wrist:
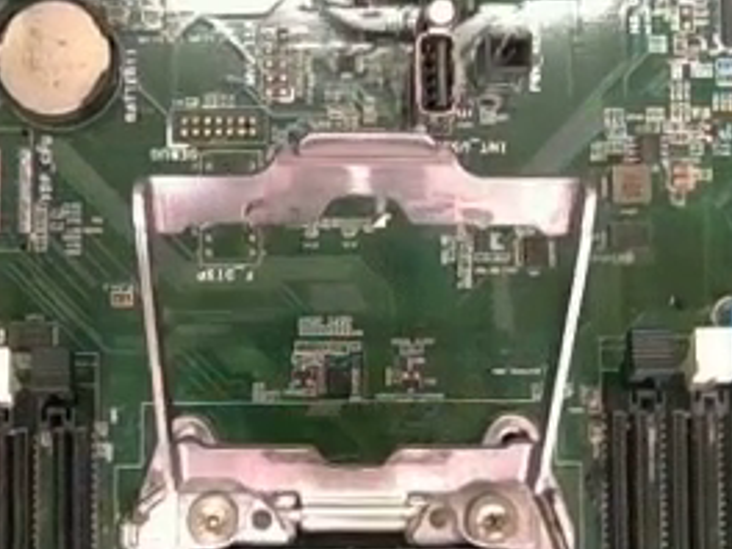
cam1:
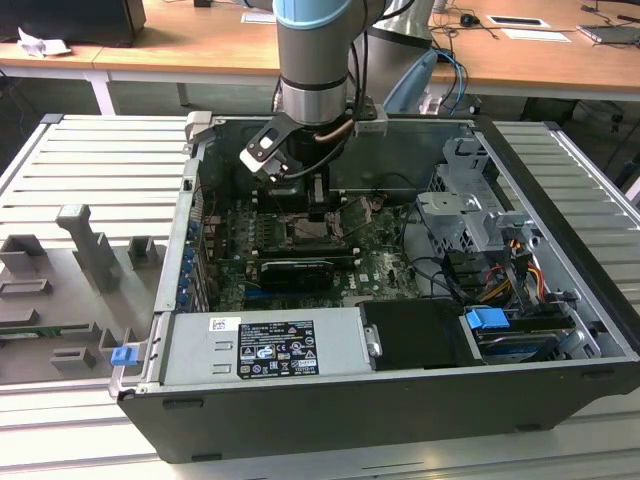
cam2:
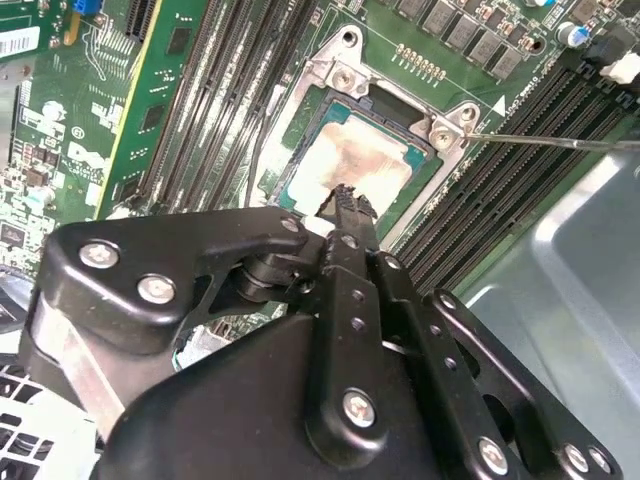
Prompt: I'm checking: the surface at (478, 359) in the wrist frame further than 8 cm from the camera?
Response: Yes.

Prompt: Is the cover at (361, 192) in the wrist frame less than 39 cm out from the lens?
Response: Yes.

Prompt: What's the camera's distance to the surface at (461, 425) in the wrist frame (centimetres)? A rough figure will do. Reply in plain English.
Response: About 19 cm.

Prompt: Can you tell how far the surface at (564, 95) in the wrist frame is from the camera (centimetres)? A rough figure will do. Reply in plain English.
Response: Estimated at 20 cm.

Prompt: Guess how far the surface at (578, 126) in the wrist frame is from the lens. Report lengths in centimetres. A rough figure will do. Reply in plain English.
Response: About 20 cm from the camera.

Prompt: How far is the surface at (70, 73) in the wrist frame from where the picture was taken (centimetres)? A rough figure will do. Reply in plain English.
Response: It's 19 cm away.

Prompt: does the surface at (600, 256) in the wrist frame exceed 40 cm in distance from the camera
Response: No.

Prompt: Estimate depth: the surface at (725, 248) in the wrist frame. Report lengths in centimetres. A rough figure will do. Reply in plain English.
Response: Its depth is about 19 cm.

